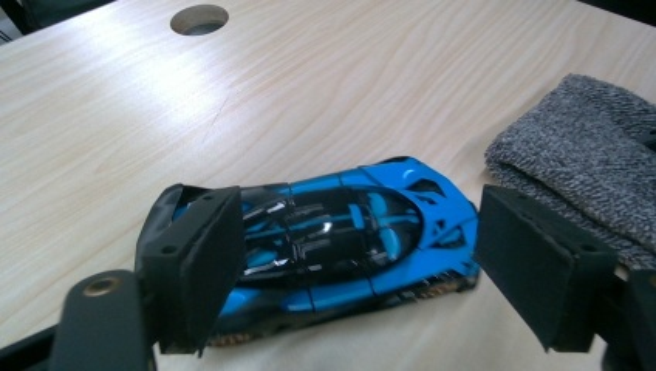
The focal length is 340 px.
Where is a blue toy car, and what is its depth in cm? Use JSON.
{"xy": [361, 234], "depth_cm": 14.0}
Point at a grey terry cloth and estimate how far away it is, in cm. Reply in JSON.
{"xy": [570, 156], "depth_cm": 16.9}
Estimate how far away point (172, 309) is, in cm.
6.6
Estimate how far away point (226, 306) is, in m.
0.13
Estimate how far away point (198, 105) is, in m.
0.23
